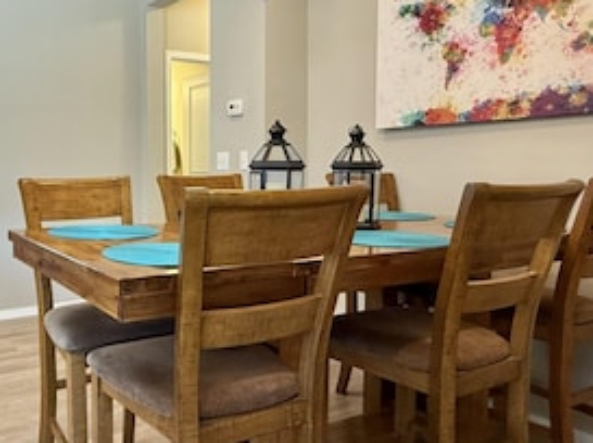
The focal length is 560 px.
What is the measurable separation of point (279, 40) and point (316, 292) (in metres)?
2.35

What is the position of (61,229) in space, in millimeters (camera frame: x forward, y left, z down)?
(1736, 792, 26)

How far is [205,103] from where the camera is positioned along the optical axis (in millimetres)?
5581

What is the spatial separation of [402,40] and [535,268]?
1565mm

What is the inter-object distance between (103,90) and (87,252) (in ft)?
9.92

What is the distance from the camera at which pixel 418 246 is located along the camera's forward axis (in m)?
1.64

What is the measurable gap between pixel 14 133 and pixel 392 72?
2.52m

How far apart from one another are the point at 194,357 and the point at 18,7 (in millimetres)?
3481

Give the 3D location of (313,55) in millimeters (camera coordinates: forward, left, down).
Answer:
(3392, -52, -991)

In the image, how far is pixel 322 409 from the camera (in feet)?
4.52

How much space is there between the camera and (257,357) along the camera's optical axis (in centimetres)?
143

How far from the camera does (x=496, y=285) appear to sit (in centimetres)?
160

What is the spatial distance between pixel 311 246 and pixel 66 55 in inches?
134

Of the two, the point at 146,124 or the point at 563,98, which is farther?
the point at 146,124

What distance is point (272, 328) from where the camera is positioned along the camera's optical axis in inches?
47.1

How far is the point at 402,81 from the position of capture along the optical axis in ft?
9.61

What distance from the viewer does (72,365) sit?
1453 millimetres

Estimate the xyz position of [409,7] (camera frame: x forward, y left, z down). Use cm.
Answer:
(287, -49, -104)

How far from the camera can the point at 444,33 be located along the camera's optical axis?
2.76 meters
